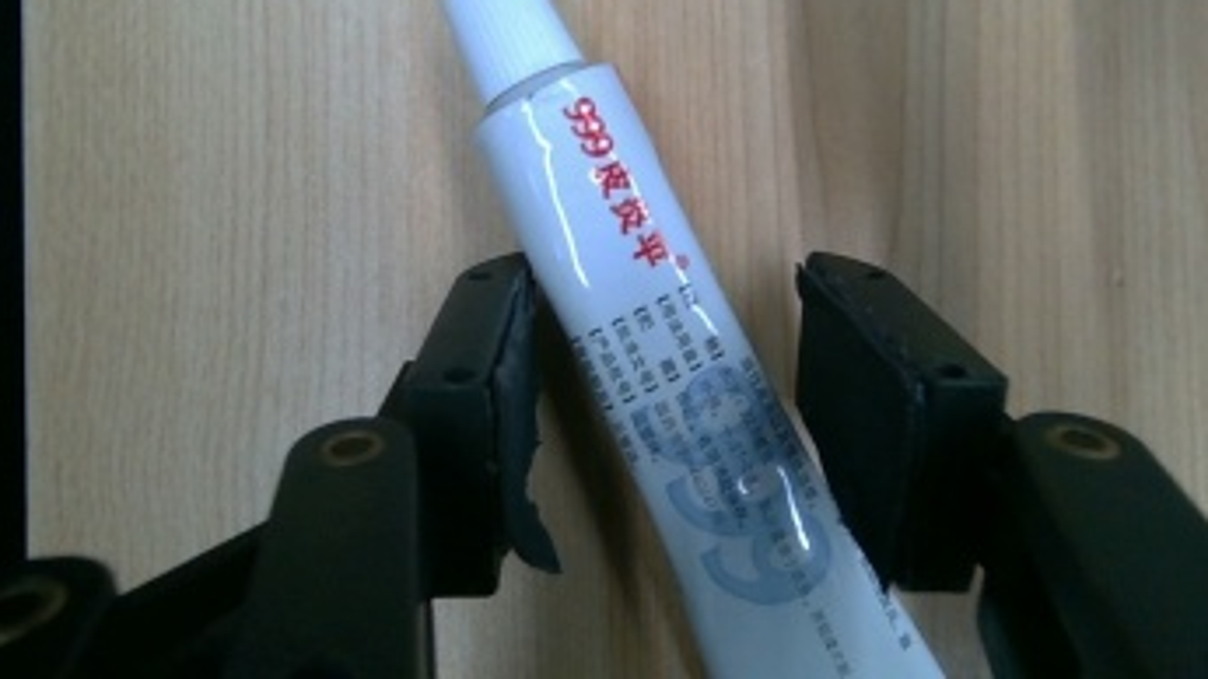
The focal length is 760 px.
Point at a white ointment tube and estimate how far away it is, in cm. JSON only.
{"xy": [646, 348], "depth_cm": 9.1}
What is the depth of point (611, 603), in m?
0.109
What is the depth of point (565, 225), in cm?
9.1
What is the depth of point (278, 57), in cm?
11.1
